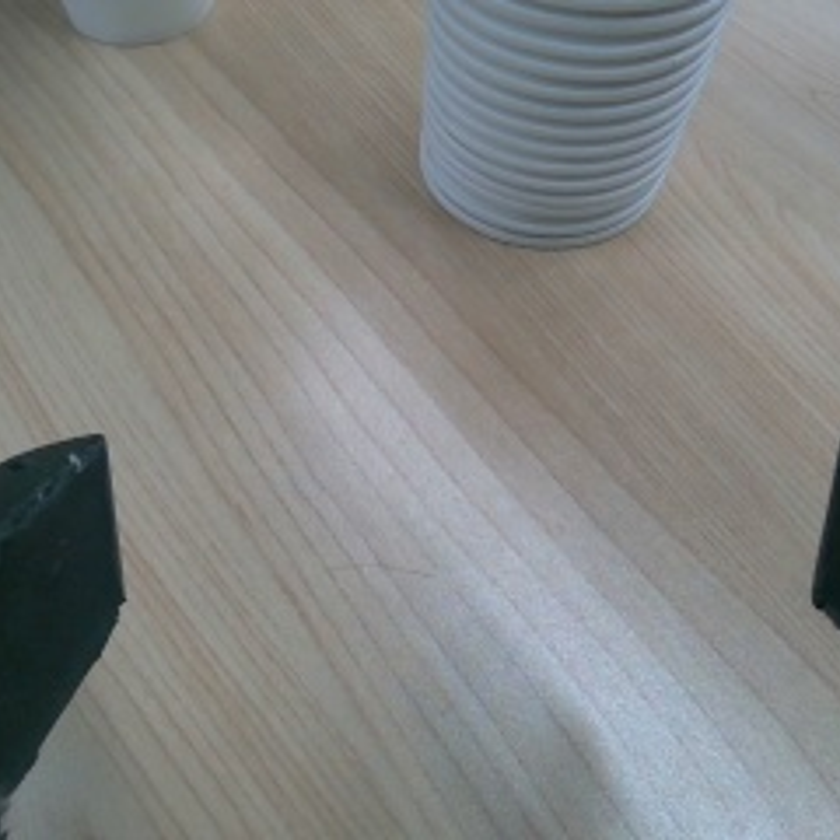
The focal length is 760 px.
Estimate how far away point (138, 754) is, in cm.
14.7
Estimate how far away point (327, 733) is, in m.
0.149
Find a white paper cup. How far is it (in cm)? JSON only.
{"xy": [565, 78], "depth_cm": 16.7}
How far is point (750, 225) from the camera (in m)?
0.217
